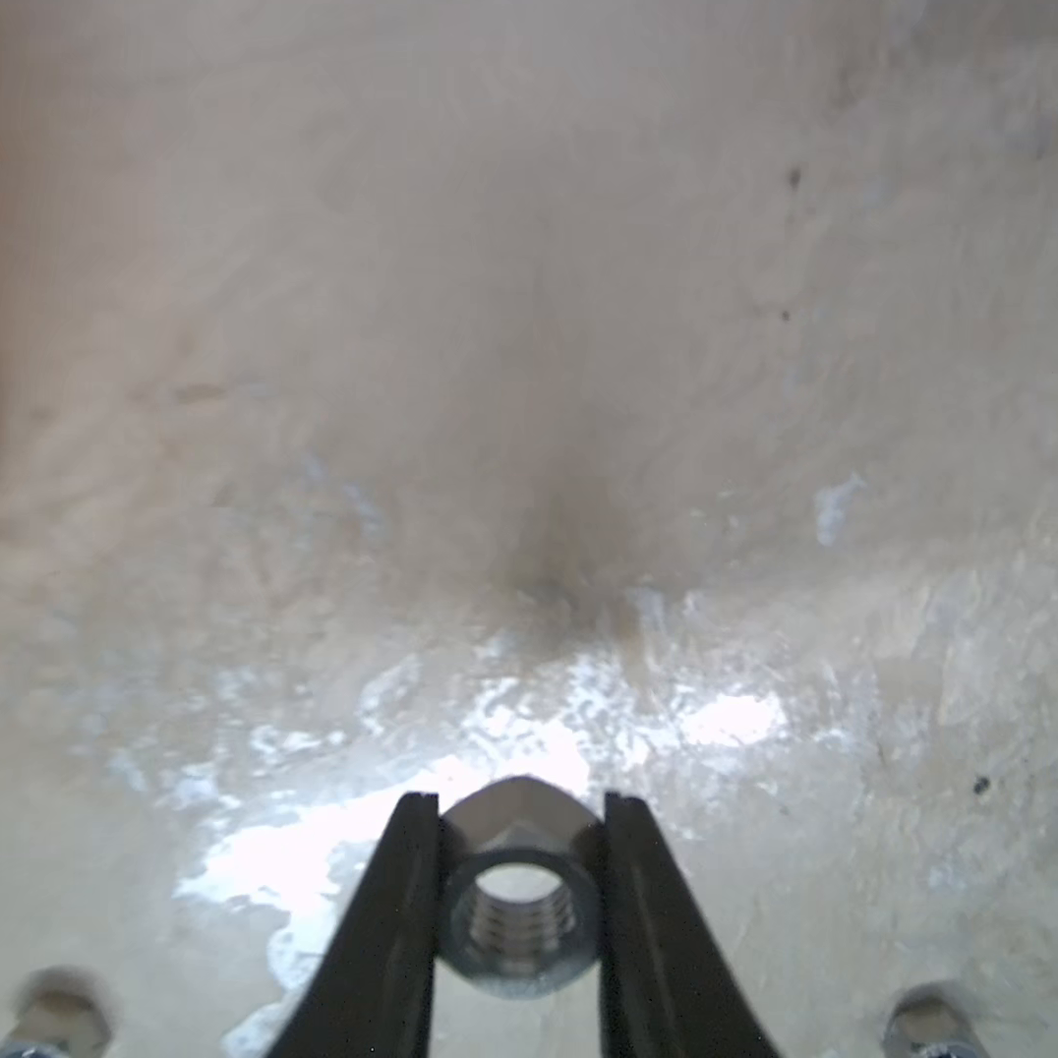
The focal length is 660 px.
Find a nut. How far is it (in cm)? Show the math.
Pixel: (516, 932)
Endpoints: (445, 884), (598, 889)
Span in pixels = √((598 - 445)² + (889 - 884)²) = 153 px
Physical span ≈ 1.8 cm
Distance from the camera = focal length × physical span / span in pixels = 660 × 1.8 / 153 = 7.8 cm
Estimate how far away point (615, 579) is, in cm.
12.7
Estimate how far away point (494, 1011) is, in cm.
14.3
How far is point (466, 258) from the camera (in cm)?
11.9
